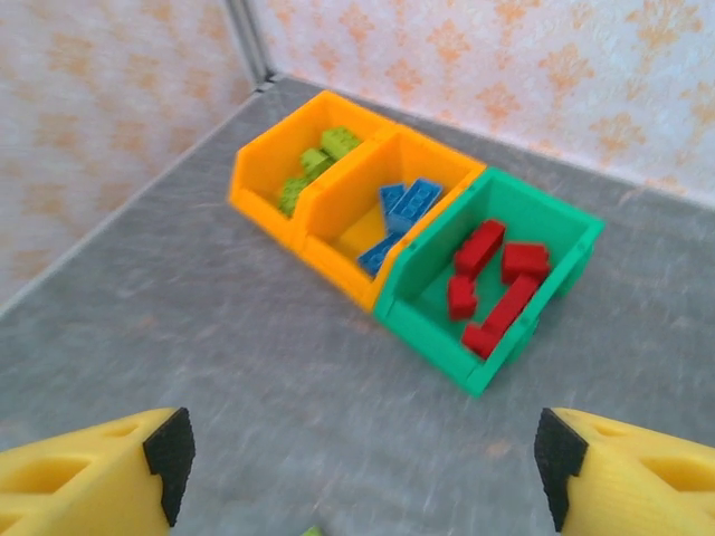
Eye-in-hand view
the red plastic brick at (485, 240) span (cm) = 6.9
farthest of the blue brick at (418, 200) and the small red lego at (520, 293) = blue brick
breadth of the red plastic brick at (485, 240) (cm) = 3.0
